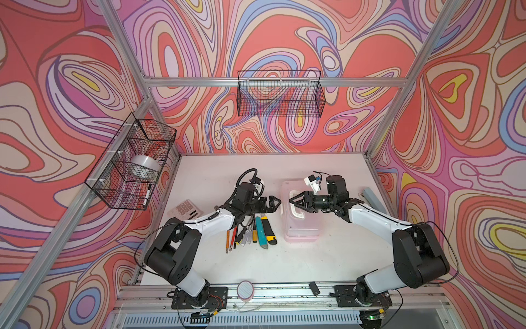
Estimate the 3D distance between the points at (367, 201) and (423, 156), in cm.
30.2
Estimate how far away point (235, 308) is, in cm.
72.9
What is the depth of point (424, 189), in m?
0.839
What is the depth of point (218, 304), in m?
0.726
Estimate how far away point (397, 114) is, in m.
1.027
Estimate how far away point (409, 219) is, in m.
0.942
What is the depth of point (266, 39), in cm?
82.7
